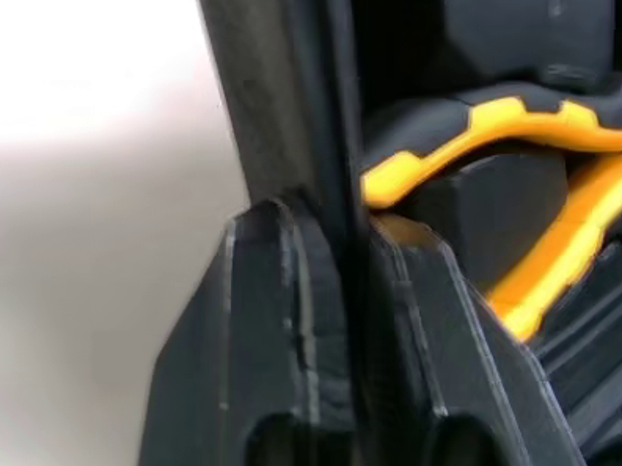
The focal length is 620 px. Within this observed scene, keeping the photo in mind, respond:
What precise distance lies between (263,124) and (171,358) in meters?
0.037

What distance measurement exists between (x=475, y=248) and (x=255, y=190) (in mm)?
35

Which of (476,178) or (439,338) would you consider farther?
(476,178)

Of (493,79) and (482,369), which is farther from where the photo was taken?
(493,79)

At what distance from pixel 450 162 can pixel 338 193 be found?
21mm

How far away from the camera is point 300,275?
0.068 m

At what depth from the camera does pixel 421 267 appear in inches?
2.71

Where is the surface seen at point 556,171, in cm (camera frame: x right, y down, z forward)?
(4.3, -1.1, 10.8)

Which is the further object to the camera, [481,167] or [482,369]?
[481,167]

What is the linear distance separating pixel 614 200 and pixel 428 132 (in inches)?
2.00

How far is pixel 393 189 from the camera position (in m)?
0.083

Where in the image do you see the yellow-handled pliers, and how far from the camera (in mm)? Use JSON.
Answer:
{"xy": [589, 226], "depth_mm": 111}

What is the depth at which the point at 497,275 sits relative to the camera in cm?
10.2

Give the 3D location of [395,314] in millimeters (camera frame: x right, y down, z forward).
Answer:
(9, 9, 65)

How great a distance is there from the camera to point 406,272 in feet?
0.224

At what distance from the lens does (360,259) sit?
0.078 metres

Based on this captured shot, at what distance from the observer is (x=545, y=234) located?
0.360 feet

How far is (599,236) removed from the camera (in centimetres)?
11.2
